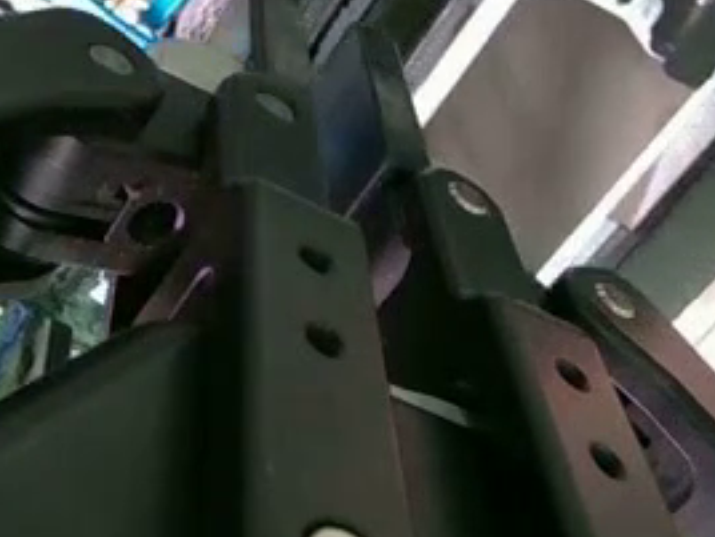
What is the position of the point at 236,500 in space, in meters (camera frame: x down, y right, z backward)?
(0.015, -0.008, -0.069)

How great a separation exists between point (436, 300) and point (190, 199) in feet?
0.092

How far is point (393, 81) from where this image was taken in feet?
0.482

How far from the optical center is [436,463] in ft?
0.302

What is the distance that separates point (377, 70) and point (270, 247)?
62 millimetres

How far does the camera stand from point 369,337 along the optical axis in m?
0.089

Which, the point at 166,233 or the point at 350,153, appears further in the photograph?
the point at 350,153

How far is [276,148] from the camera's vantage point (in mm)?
111

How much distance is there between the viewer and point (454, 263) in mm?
116

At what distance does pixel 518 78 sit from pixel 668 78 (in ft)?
0.332

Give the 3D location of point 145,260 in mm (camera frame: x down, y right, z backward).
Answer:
(-1, -23, -114)

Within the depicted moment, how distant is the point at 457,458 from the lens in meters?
0.094

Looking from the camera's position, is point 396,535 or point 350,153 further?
point 350,153

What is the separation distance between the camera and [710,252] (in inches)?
8.41

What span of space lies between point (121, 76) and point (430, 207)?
0.128 ft

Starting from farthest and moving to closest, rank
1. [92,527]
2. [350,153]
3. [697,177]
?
[697,177] → [350,153] → [92,527]

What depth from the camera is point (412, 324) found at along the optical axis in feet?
0.389

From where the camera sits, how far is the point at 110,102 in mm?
103

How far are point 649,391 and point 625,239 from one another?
0.329ft

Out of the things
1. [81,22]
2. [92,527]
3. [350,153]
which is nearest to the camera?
[92,527]

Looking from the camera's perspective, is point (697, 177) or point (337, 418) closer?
point (337, 418)

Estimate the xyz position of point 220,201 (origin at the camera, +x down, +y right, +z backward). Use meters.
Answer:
(-0.006, -0.013, -0.101)

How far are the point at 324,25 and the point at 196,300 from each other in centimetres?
11.6
